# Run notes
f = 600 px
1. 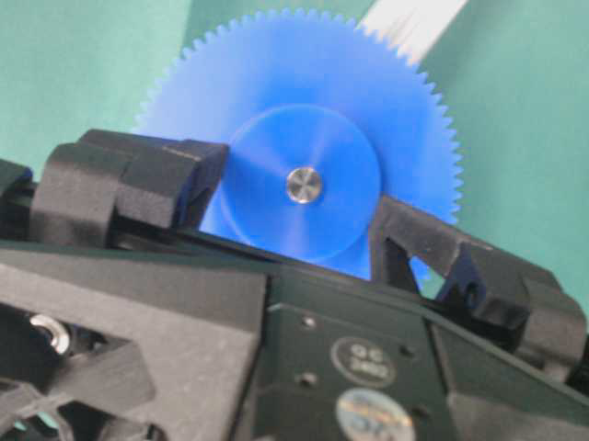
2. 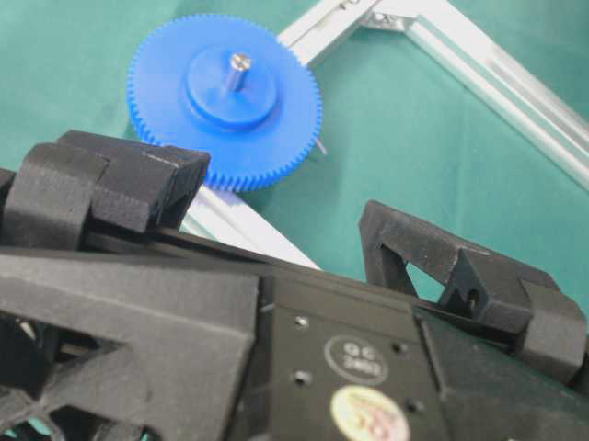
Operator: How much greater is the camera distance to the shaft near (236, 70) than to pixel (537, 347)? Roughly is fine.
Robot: 20 cm
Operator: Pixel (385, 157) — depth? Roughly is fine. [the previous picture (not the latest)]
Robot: 19 cm
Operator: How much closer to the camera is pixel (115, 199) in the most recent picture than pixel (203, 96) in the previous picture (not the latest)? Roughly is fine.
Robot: 6 cm
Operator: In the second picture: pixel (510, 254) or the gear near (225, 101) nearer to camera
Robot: The gear near (225, 101)
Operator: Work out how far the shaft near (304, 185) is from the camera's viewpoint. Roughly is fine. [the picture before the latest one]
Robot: 18 cm
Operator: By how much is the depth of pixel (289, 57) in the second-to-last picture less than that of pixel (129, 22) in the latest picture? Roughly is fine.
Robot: 23 cm
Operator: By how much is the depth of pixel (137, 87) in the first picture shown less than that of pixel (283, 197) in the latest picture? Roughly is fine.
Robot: 15 cm
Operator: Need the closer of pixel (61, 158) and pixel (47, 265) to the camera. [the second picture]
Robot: Pixel (47, 265)
